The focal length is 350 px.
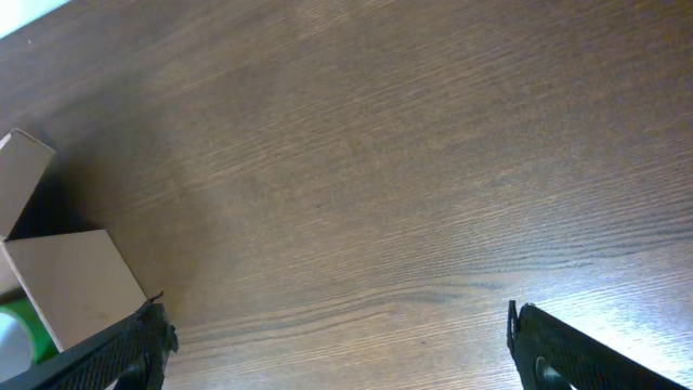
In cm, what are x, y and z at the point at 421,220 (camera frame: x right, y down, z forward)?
(7.2, 2.5, 32.3)

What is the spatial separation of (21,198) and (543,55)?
0.495 meters

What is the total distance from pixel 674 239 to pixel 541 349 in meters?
0.299

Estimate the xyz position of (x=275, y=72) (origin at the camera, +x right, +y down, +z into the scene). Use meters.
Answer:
(-0.067, -0.120, 0.347)

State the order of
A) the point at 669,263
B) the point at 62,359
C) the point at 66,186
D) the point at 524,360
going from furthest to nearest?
the point at 66,186 → the point at 669,263 → the point at 524,360 → the point at 62,359

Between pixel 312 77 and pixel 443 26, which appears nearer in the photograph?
pixel 443 26

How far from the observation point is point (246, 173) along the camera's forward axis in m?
0.357

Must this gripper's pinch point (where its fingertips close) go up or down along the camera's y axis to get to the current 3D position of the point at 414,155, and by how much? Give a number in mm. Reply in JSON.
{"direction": "up", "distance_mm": 70}

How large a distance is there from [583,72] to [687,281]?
18.9 centimetres

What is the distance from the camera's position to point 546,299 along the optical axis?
0.304 meters

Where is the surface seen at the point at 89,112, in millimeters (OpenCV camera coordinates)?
(-288, -92, 395)

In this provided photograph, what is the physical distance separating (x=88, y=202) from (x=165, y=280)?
13.1 cm

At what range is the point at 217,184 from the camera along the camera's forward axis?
0.364 meters

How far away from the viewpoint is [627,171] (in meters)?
0.288

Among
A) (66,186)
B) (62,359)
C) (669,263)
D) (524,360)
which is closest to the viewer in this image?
(62,359)

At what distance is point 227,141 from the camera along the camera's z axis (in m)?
0.360

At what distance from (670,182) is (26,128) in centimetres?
65.9

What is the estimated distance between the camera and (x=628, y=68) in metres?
0.285

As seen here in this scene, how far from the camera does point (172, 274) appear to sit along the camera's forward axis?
37.9 cm

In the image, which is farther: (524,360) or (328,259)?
(328,259)

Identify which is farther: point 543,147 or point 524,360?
point 543,147

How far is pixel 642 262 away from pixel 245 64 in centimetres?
40.0

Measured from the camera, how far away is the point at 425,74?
1.043 ft

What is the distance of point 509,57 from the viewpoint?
11.93 inches

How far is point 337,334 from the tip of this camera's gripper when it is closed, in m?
0.269

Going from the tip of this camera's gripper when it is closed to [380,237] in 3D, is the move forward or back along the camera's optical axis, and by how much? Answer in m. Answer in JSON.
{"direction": "forward", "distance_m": 0.237}

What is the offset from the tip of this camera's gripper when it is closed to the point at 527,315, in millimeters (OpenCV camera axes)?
(47, -4, -6)
